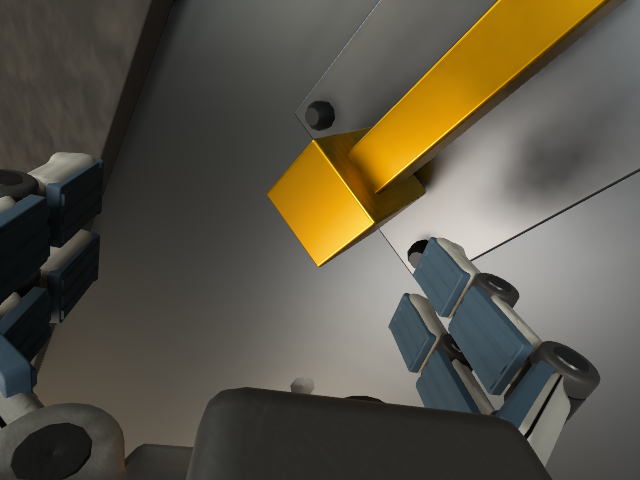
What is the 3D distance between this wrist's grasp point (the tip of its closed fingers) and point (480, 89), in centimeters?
10.9

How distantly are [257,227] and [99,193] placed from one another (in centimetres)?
28.3

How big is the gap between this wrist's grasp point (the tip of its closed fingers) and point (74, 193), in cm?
6.7

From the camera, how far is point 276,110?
0.342 m

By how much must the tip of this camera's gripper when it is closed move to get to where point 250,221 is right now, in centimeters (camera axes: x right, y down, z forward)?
(-5.5, -2.6, 26.3)

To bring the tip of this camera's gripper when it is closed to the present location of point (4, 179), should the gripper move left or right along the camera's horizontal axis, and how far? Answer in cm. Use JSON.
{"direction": "left", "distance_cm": 5.7}

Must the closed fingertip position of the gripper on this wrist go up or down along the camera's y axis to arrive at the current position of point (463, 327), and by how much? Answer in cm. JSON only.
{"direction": "down", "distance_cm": 2.2}

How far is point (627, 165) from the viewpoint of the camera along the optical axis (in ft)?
0.595

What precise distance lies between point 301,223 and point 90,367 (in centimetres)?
94.8

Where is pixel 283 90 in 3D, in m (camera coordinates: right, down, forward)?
(-0.032, -0.130, 0.331)

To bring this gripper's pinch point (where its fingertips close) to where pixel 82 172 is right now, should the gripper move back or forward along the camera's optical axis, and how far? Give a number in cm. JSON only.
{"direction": "back", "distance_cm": 3.7}

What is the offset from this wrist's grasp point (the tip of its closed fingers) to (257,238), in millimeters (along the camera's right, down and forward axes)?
(-48, -8, 265)

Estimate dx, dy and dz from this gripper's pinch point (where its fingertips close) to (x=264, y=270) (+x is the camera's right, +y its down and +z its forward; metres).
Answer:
(-0.042, 0.028, 0.276)

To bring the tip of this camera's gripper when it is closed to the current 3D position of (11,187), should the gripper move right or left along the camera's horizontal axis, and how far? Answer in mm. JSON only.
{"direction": "left", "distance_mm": 54}

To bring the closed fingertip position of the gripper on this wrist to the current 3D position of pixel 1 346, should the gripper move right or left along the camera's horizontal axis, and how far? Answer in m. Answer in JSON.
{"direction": "left", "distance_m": 0.026}

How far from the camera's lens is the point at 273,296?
16.92 inches

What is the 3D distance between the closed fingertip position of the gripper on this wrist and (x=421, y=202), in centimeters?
13.5

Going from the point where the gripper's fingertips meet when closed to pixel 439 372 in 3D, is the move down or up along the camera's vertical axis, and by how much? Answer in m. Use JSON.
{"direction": "down", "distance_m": 0.039}

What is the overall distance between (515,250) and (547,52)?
15.3 cm

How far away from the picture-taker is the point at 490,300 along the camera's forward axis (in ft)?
0.382
